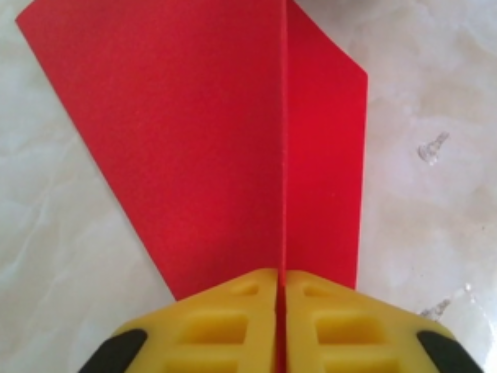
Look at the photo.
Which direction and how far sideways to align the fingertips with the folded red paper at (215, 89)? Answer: 0.023 meters left
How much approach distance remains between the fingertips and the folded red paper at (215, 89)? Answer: 0.059 meters
